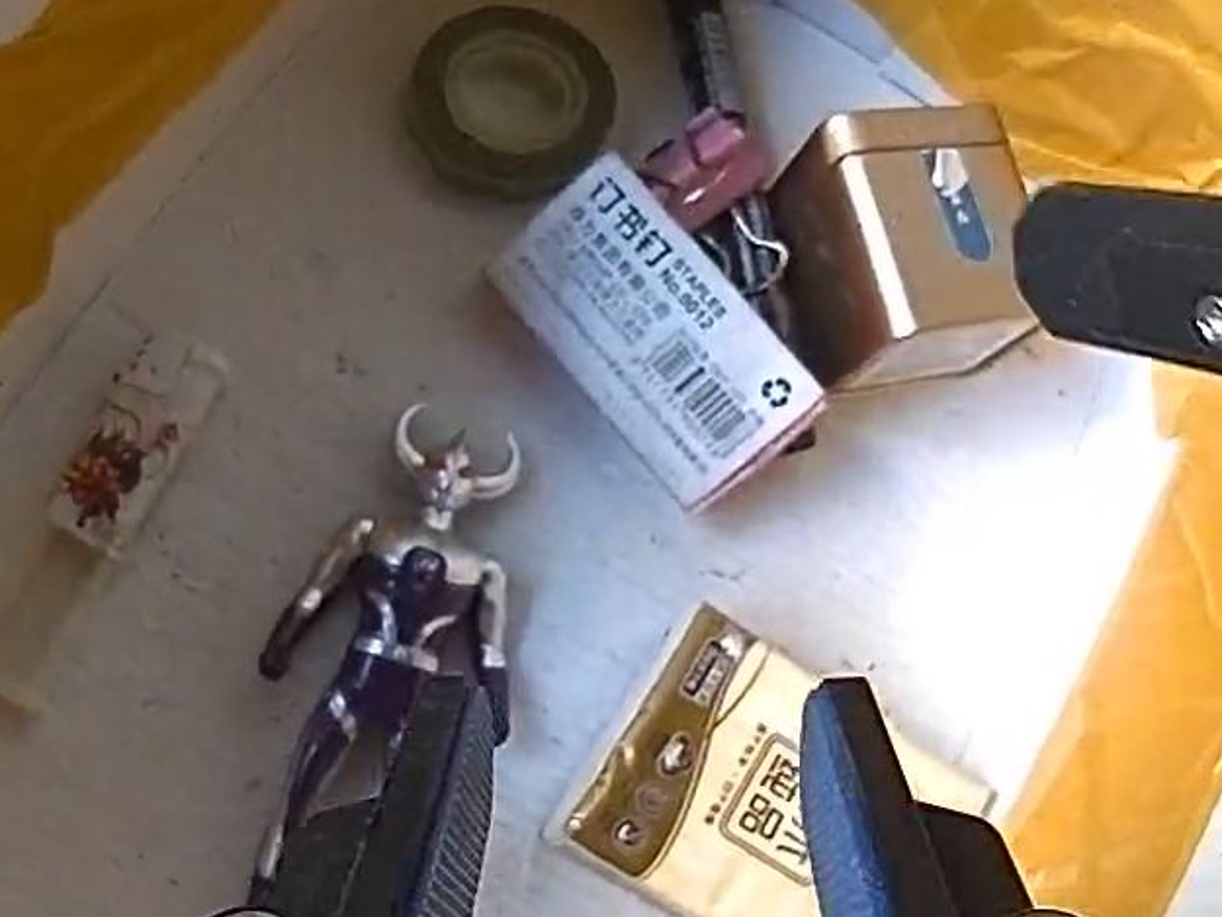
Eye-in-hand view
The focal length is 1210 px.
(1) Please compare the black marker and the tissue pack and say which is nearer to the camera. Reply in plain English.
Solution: Should be the tissue pack.
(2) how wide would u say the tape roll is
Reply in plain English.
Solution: I'd estimate 4.8 centimetres.
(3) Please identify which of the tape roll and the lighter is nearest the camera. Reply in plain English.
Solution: The lighter, I think.
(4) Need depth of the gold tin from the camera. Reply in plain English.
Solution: 23.9 centimetres, roughly.
